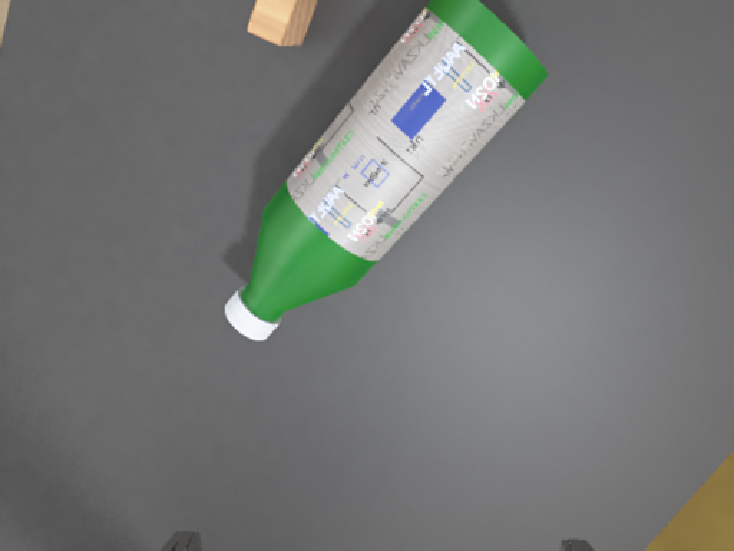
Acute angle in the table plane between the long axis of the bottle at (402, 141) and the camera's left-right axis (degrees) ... 50
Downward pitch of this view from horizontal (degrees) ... 68
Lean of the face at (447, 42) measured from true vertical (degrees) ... 61
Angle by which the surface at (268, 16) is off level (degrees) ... 0
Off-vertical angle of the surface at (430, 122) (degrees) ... 88
